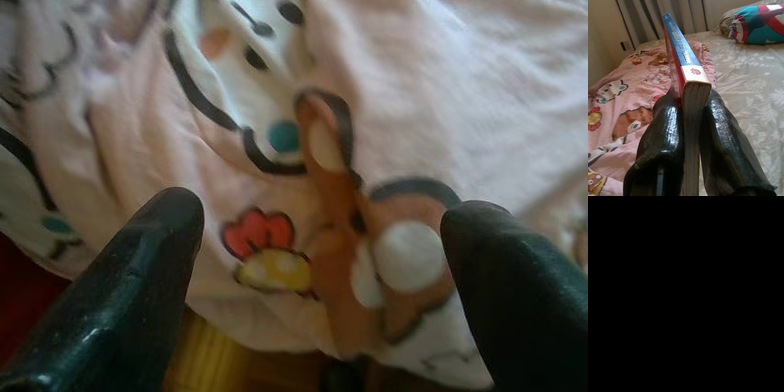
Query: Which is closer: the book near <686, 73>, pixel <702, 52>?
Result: book near <686, 73>
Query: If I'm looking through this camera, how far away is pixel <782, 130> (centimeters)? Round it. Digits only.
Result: 46
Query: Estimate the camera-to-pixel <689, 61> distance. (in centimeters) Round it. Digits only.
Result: 8
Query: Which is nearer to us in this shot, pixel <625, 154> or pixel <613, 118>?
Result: pixel <625, 154>
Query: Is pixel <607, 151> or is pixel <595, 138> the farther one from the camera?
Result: pixel <595, 138>
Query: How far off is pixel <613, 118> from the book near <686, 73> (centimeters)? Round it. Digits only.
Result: 62
